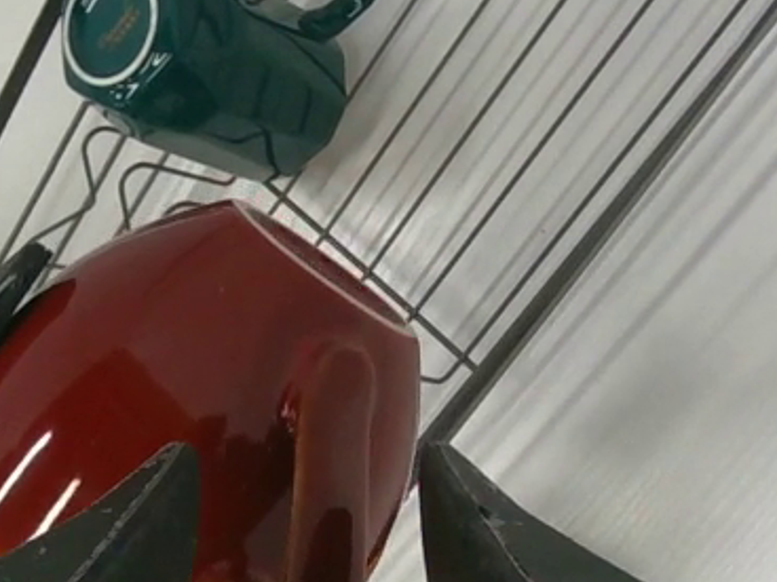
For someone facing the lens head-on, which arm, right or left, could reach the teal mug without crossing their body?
Right.
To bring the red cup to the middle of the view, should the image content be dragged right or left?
Right.
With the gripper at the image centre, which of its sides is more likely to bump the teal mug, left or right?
Left.
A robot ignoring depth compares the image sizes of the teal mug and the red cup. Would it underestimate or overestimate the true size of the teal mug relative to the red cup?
Underestimate.
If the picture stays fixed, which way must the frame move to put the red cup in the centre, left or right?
Left.
